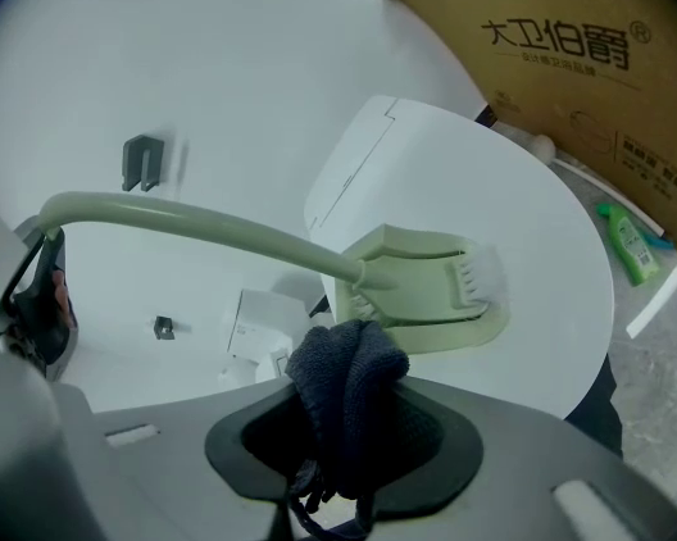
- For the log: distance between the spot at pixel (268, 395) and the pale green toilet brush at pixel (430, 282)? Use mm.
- Estimated: 127 mm.
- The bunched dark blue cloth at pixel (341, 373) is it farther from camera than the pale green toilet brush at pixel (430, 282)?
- no
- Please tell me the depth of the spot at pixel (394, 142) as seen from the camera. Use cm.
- It's about 31.9 cm away.
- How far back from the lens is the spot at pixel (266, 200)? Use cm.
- It's about 71.1 cm away.
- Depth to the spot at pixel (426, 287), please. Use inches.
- Roughly 5.3 in.
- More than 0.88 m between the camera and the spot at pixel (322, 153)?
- no
